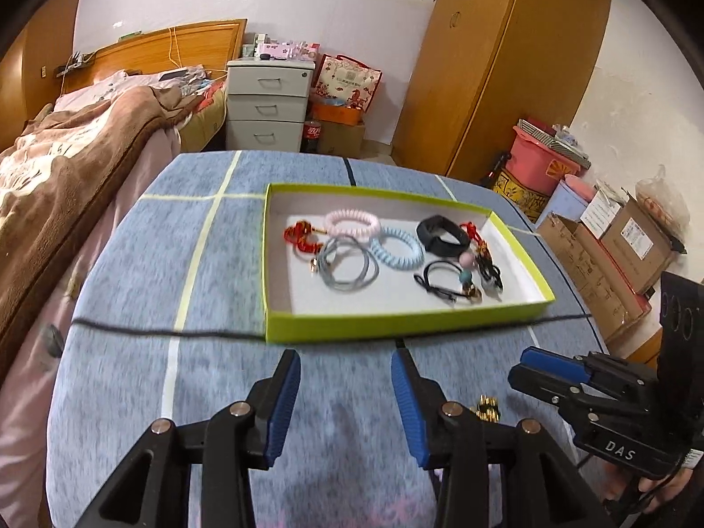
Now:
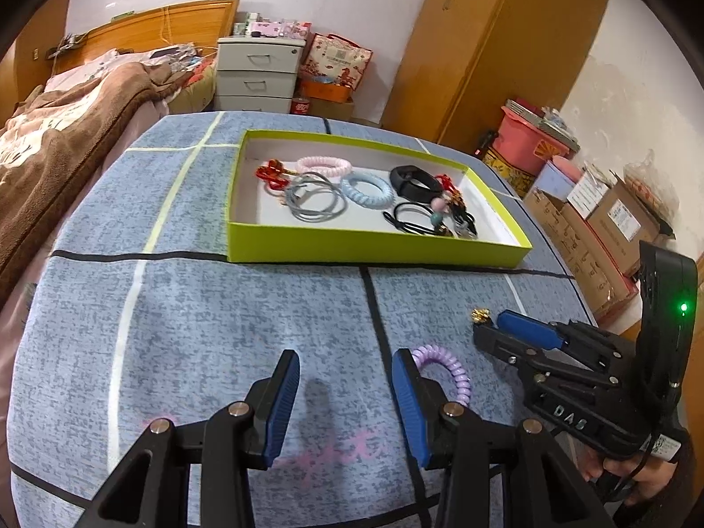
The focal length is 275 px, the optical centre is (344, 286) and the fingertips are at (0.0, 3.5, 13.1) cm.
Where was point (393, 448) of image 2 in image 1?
[428, 509]
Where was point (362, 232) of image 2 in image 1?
[400, 314]
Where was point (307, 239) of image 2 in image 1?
[347, 323]
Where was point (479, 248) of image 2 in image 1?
[507, 311]
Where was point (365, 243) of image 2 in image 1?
[402, 321]
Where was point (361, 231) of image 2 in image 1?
[400, 313]
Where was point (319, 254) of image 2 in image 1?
[357, 334]
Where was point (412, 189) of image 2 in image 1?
[441, 246]
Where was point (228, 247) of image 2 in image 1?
[266, 330]
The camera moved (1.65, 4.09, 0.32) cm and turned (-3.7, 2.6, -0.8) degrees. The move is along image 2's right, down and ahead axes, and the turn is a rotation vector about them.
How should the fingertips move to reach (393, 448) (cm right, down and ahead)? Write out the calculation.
Same point in image 1: (428, 509)
Lens distortion: too large to triangulate
Estimated depth ≈ 12.3 cm
Right of the camera ≈ 2.5 cm
Down from the camera ≈ 8.4 cm
Offset = (right, down, depth) − fingertips = (2.5, 8.4, 12.3) − (0.0, 3.5, 13.1) = (2.5, 4.9, -0.8) cm
Between the fingers? no
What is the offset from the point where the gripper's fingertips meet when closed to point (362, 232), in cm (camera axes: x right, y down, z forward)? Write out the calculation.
Same point in image 1: (400, 314)
Lens distortion: small
With the camera's turn undone = (400, 314) rotated by (3.7, -2.6, 0.8) degrees = (387, 297)
Disparity in y = 297 − 232 = 65 px
Pixels from centre = 297 − 286 = 11 px
Depth = (focal length × move down − pixels from centre × move ahead) / disparity = (275 × 4.09 − 11 × 0.32) / 65 = (1124.75 − 3.52) / 65 = 1121.23 / 65 = 17.2 cm
Right of the camera = (x − centre x) × depth / focal length = (362 − 344) × 17.2 / 275 = 1.1 cm
Down from the camera = (y − centre y) × depth / focal length = (232 − 286) × 17.2 / 275 = -3.4 cm
Offset = (right, down, depth) − fingertips = (1.1, -3.4, 17.2) − (0.0, 3.5, 13.1) = (1.1, -6.9, 4.1) cm
Between the fingers? no
